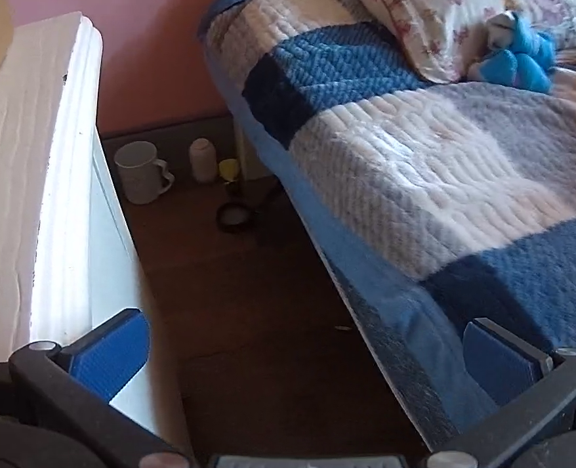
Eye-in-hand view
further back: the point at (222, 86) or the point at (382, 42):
the point at (222, 86)
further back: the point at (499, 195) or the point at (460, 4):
the point at (460, 4)
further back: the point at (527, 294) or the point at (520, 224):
the point at (520, 224)
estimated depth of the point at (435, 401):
27.6 centimetres
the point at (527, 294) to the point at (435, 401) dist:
9.0 centimetres
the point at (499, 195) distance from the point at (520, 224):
3.1 centimetres
